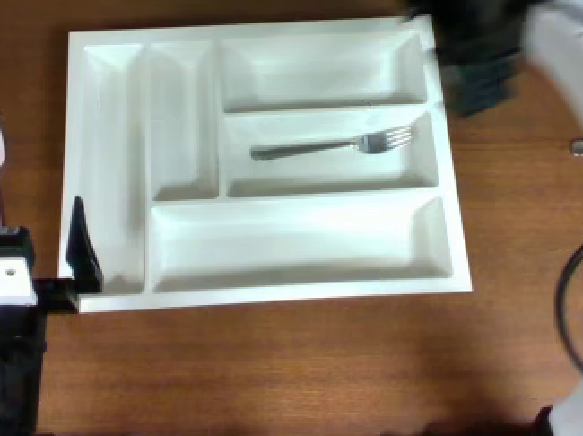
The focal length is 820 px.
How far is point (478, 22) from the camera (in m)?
0.70
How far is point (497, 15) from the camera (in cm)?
61.9
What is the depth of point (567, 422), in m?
0.66
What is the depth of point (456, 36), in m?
0.74
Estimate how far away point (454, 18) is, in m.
0.74
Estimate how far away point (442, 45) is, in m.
0.76
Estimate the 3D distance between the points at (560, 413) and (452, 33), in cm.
33.4
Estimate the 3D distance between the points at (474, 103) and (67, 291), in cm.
41.2
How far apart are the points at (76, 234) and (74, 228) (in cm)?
0.7
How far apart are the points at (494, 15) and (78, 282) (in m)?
0.42
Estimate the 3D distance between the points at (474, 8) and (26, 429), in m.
0.51
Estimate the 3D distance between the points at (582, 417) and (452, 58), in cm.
32.2
